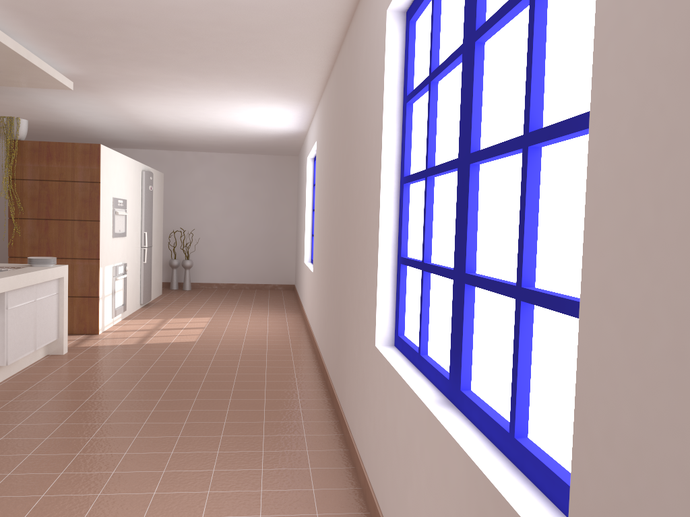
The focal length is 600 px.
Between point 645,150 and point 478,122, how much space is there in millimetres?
960

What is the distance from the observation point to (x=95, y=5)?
11.7 ft

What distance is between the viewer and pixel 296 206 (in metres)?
11.2

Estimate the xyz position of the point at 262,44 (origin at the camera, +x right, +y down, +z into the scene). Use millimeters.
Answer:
(-587, -1523, 4253)

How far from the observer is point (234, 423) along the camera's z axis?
12.0 ft

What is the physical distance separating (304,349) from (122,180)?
10.4 feet

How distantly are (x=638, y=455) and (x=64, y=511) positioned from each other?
246 cm

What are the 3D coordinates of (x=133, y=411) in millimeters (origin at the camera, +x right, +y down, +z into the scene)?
(-1349, 979, 3816)

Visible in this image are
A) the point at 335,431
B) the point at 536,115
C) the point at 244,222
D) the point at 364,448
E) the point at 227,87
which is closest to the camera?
the point at 536,115

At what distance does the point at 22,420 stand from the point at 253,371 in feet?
5.92

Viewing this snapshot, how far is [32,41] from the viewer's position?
435cm

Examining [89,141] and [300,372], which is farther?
[89,141]

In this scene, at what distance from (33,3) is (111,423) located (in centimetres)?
256

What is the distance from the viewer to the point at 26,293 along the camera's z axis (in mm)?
4586

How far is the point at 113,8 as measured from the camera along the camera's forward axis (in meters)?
3.61

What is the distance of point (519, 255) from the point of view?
1.33 m

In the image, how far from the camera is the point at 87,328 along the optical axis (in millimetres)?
6287

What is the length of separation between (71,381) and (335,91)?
2960mm

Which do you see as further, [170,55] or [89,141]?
[89,141]

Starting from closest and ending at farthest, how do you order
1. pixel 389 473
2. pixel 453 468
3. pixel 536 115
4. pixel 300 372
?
pixel 536 115
pixel 453 468
pixel 389 473
pixel 300 372

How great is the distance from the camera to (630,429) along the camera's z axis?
2.50 ft

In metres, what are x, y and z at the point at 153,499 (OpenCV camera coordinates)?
(-0.84, 1.06, 2.62)

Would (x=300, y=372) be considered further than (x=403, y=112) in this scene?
Yes
